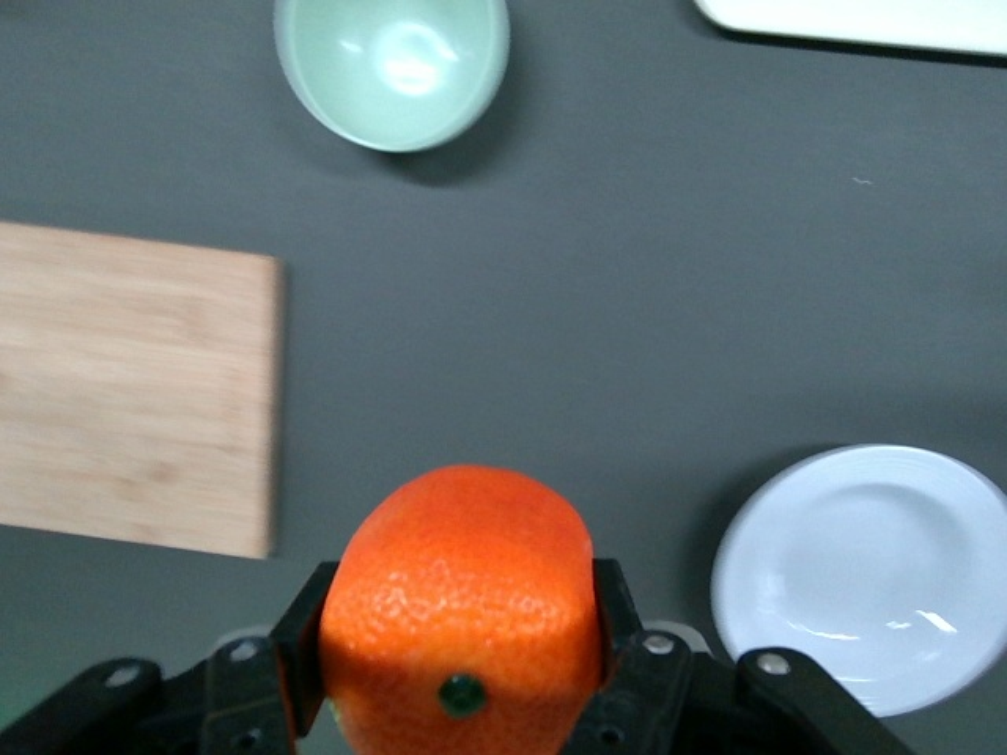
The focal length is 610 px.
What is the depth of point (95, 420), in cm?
46.8
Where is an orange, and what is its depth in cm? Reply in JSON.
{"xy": [460, 644], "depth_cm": 11.6}
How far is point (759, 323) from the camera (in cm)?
44.3
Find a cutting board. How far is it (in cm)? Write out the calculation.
Location: (142, 345)
Endpoints: (129, 540), (142, 241)
Span in pixels = √((142 − 129)² + (540 − 241)²) = 299 px
Actual span ≈ 23.7 cm
Distance from the camera = focal length × actual span ÷ span in pixels = 610 × 23.7 ÷ 299 = 48.4 cm
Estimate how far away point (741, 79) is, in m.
0.41
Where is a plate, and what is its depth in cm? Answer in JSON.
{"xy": [861, 562], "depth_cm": 46.1}
